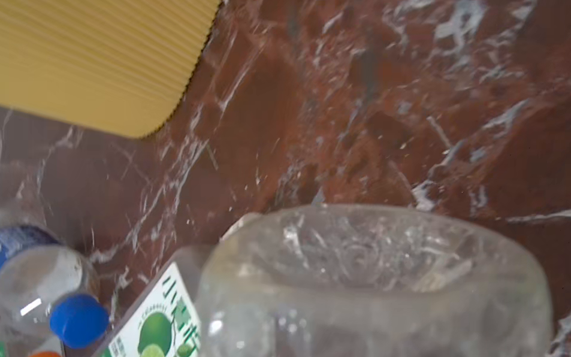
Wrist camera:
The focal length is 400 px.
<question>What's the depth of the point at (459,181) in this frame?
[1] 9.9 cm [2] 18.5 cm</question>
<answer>2</answer>
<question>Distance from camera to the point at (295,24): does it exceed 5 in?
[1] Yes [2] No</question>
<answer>1</answer>
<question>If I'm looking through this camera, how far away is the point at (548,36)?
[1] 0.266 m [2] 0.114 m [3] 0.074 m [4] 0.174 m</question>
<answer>4</answer>
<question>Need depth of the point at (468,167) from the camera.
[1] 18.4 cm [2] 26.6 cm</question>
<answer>1</answer>
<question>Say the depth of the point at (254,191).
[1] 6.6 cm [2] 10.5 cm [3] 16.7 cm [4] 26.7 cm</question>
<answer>4</answer>
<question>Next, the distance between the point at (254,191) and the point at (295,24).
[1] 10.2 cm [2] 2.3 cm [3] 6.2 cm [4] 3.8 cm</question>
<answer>1</answer>
